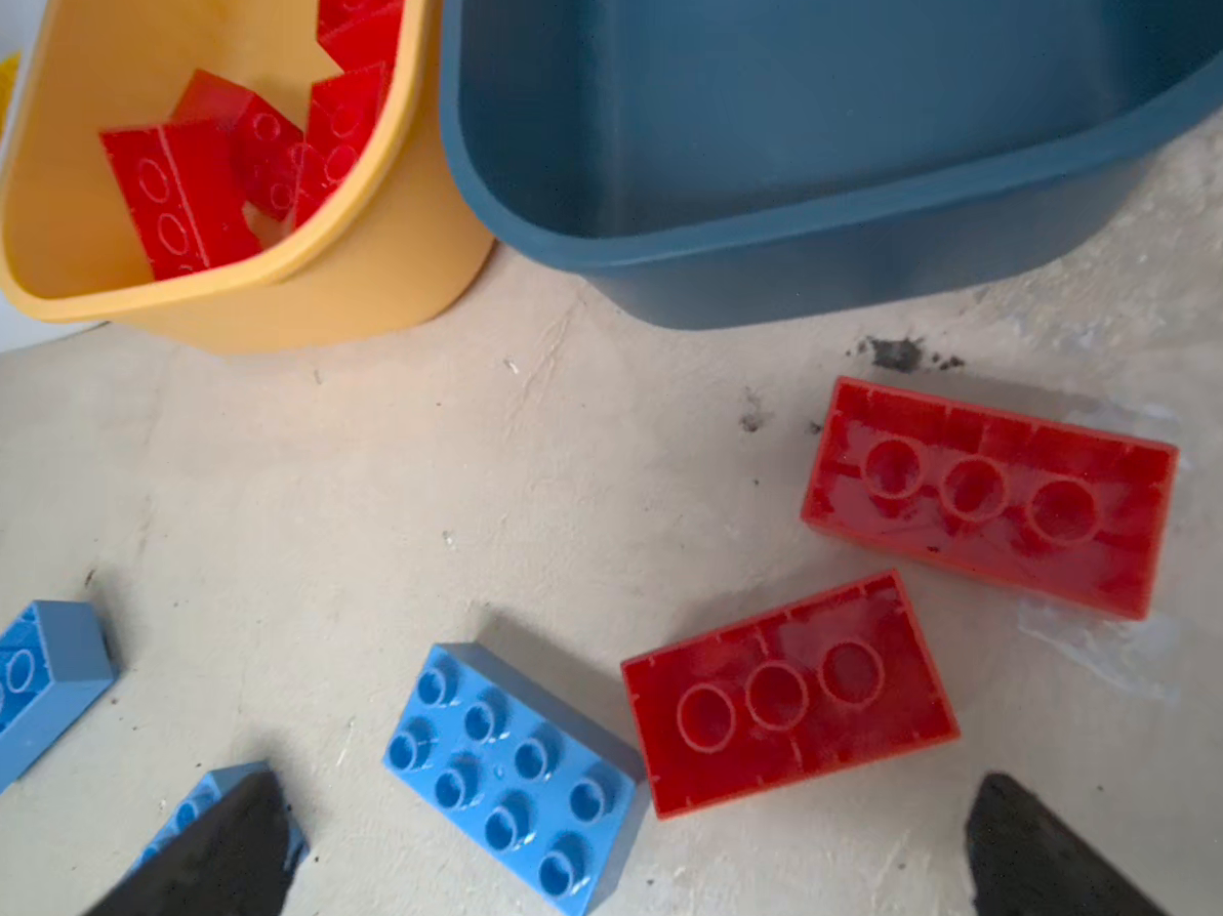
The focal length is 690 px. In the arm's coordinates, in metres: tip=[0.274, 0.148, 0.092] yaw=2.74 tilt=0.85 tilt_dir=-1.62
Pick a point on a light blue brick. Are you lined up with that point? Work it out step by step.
Light blue brick: pixel (514, 779)
Where the gripper would land if lowered straight down: (734, 781)
Error right in the image: about -0.055 m
Error up in the image: about -0.003 m
Image right, in the arm's axes = (cos(yaw), sin(yaw)) = (cos(2.74), sin(2.74)) = (-0.920, 0.391)
Image up, in the arm's axes = (-sin(yaw), cos(yaw)) = (-0.391, -0.920)
Move = error right * image right + error up * image up = -0.055 * (-0.920, 0.391) + (-0.003) * (-0.391, -0.920) = (0.052, -0.019) m
Goal = tip + move = (0.274, 0.148) + (0.052, -0.019) = (0.326, 0.129) m
Distance to move = sqrt(0.052^2 + (-0.019)^2) = 0.055 m
Lined up (within 0.02 m)? 0.055 >= 0.02, so no
